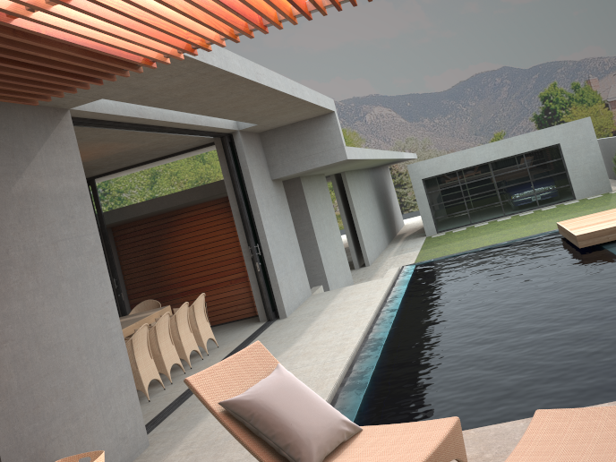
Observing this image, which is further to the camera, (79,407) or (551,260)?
(551,260)

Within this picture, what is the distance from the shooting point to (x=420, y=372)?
7.76 m

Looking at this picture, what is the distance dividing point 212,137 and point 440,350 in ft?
20.9

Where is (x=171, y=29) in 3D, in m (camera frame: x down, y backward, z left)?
(-1.28, -4.88, 0.87)

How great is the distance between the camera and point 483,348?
8.02 metres

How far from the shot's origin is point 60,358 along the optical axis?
6.45 metres

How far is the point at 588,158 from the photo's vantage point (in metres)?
28.8

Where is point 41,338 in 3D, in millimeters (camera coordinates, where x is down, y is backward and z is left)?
(833, -6241, 2073)

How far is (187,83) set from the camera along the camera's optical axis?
25.6 ft

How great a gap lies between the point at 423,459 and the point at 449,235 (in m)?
25.1

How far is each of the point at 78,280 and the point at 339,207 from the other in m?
17.9

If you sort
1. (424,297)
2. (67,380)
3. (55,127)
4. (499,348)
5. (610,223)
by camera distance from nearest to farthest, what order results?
(67,380), (55,127), (499,348), (424,297), (610,223)

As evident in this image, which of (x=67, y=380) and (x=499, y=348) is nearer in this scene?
(x=67, y=380)

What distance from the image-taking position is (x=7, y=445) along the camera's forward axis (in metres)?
5.57

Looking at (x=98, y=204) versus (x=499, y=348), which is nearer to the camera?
(x=499, y=348)

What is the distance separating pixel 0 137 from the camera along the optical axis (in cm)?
625

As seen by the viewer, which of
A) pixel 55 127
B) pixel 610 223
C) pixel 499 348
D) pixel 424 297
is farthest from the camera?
pixel 610 223

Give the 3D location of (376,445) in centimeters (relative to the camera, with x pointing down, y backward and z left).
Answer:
(107, -415, -34)

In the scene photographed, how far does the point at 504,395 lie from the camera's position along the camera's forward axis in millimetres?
6394

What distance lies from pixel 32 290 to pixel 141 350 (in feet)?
11.6

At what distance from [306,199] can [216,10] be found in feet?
42.5

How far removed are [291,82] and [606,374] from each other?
6.18 metres

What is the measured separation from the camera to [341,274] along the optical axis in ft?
64.0
